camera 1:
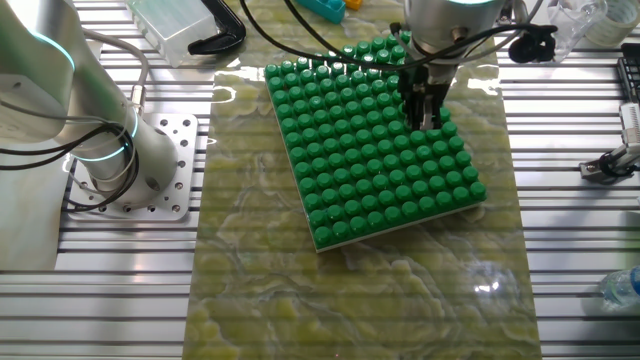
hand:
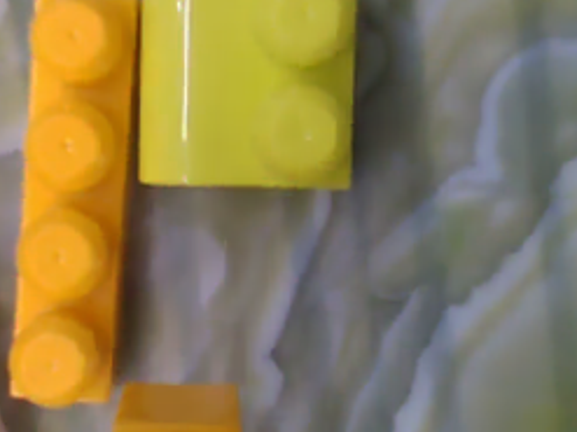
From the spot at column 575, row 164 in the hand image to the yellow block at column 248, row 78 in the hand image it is 5 inches.
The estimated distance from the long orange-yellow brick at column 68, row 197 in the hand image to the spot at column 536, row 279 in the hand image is 6 inches.
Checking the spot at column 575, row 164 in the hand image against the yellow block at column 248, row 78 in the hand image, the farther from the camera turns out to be the spot at column 575, row 164 in the hand image.
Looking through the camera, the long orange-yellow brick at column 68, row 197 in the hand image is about 12 inches away.
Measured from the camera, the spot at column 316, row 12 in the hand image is 11 inches away.
